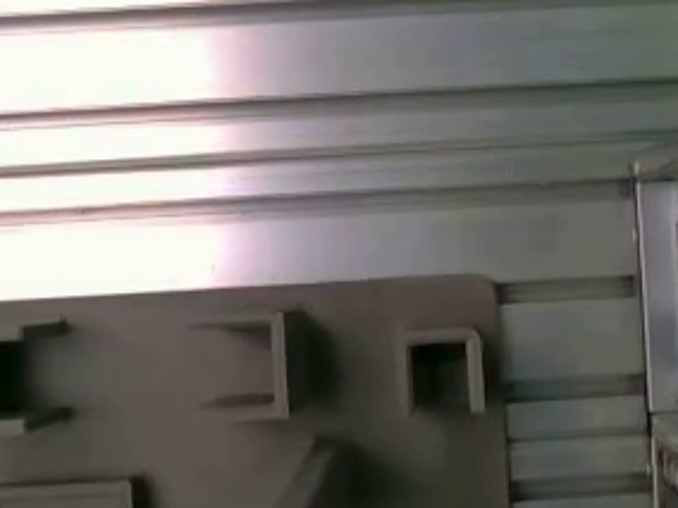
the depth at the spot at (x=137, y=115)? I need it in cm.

39.4 cm

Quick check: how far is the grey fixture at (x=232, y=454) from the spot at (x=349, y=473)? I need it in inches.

1.8 in

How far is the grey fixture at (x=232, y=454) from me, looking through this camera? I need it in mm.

379 mm

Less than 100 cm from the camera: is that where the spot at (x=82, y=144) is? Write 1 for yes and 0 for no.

1

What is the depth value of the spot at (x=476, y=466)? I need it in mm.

372 mm

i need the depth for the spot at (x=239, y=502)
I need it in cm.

37.8 cm

